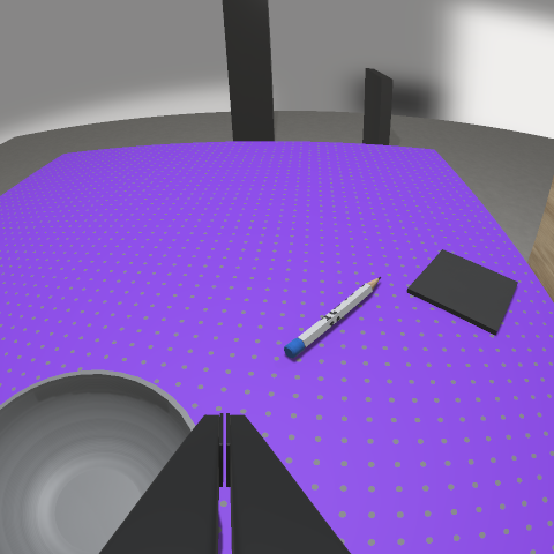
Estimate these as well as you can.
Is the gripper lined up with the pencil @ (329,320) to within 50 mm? no
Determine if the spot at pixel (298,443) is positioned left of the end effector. no
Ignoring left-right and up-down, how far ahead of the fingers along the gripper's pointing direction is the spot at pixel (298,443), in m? around 0.074 m
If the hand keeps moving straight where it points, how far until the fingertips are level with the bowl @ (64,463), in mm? around 64 mm
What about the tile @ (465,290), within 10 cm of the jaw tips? no
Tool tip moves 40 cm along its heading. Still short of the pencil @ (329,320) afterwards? no
